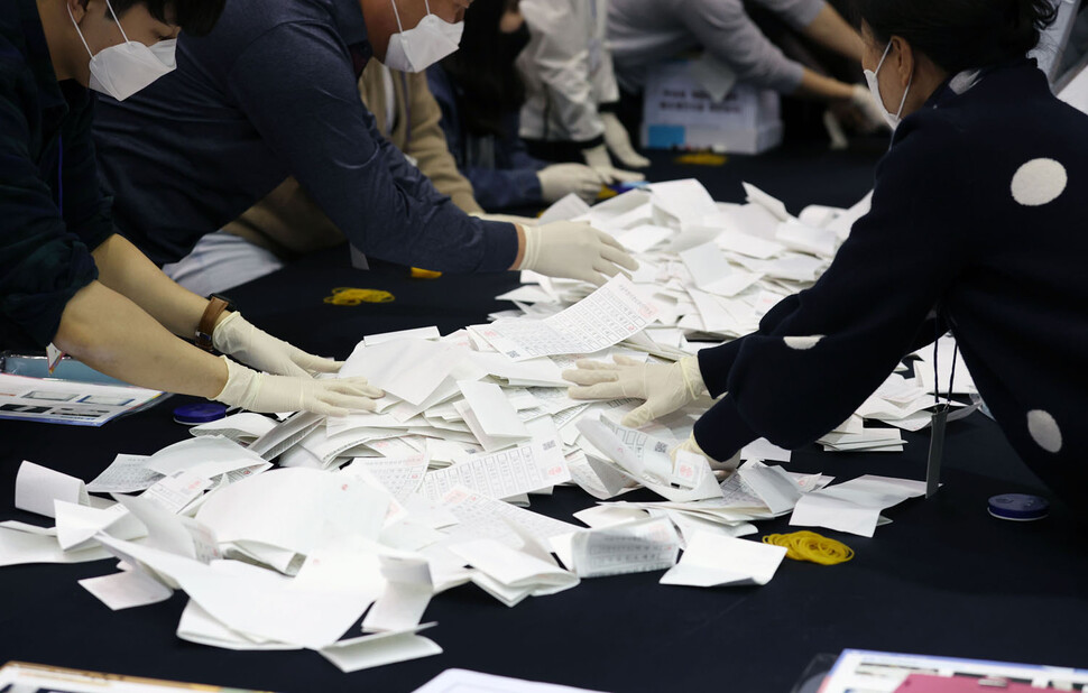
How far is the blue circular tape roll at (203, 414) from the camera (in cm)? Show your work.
Endpoints: (172, 417), (227, 410)
Physical span ≈ 7.1 cm
Span in the image = sqrt((227 - 172)^2 + (417 - 410)^2) = 55 px
Focal length ≈ 4330 px
Distance = focal length * physical span / span in the image = 4330 * 7.1 / 55 = 559.0 cm
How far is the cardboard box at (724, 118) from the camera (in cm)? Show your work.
Endpoints: (642, 102), (780, 111)
Physical span ≈ 28.8 cm
Span in the image = sqrt((780 - 642)^2 + (111 - 102)^2) = 138 px
Distance = focal length * physical span / span in the image = 4330 * 28.8 / 138 = 903.7 cm
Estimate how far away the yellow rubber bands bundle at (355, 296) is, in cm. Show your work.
Endpoints: (323, 298), (395, 298)
Physical span ≈ 10.1 cm
Span in the image = 395 - 323 = 72 px
Distance = focal length * physical span / span in the image = 4330 * 10.1 / 72 = 607.4 cm
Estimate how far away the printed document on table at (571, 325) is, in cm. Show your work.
Endpoints: (497, 352), (646, 299)
Physical span ≈ 21.1 cm
Span in the image = sqrt((646 - 497)^2 + (352 - 299)^2) = 158 px
Distance = focal length * physical span / span in the image = 4330 * 21.1 / 158 = 578.2 cm
